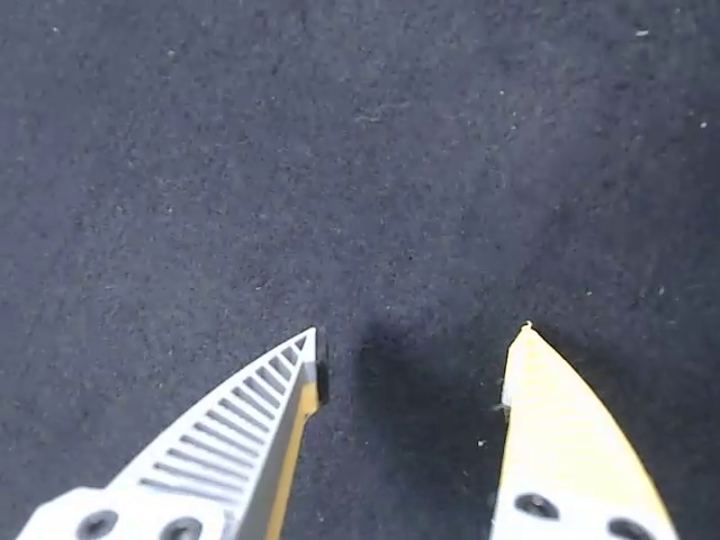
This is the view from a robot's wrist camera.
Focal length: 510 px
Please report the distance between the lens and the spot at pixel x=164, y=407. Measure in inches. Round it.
7in
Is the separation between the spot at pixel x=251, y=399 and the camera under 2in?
No
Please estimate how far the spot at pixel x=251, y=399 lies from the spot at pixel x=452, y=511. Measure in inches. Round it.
3in
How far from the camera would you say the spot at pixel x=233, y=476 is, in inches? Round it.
3in
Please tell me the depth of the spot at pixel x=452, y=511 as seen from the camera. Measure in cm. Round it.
15cm
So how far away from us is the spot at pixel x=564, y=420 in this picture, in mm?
96mm
